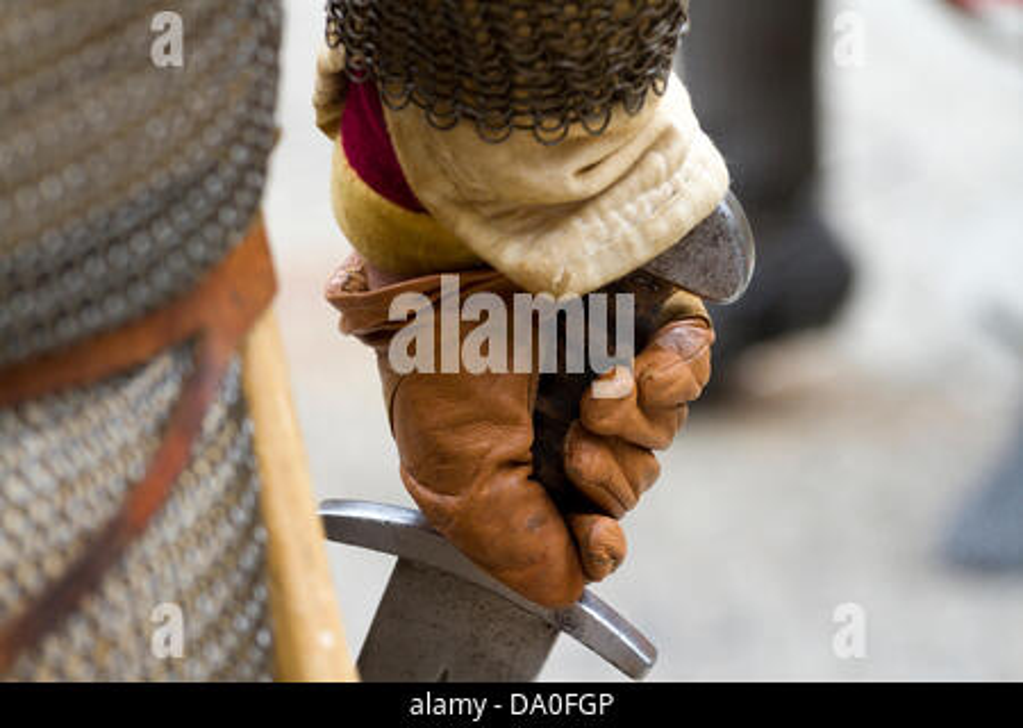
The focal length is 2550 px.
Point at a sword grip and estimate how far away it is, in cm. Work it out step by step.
Location: (576, 387)
Opposite edges: (539, 481), (644, 271)
Size in the image = sqrt((644 - 539)^2 + (481 - 271)^2) = 235 px
Physical size ≈ 8.9 cm
Depth = focal length * physical size / size in the image = 2550 * 8.9 / 235 = 96.6 cm
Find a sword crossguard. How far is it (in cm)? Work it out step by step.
Location: (448, 560)
Opposite edges: (323, 503), (655, 658)
Size in the image = sqrt((655 - 323)^2 + (658 - 503)^2) = 366 px
Physical size ≈ 14.5 cm
Depth = focal length * physical size / size in the image = 2550 * 14.5 / 366 = 101.0 cm
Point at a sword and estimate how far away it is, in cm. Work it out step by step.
Location: (467, 599)
Opposite edges: (408, 681), (739, 208)
Size in the image = sqrt((739 - 408)^2 + (681 - 208)^2) = 577 px
Physical size ≈ 23.3 cm
Depth = focal length * physical size / size in the image = 2550 * 23.3 / 577 = 103.0 cm
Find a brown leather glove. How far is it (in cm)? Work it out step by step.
Location: (496, 444)
Opposite edges: (333, 280), (624, 553)
Size in the image = sqrt((624 - 333)^2 + (553 - 280)^2) = 399 px
Physical size ≈ 14.8 cm
Depth = focal length * physical size / size in the image = 2550 * 14.8 / 399 = 94.6 cm
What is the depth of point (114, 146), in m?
0.841
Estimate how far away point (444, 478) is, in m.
0.950
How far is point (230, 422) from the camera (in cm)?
90.0
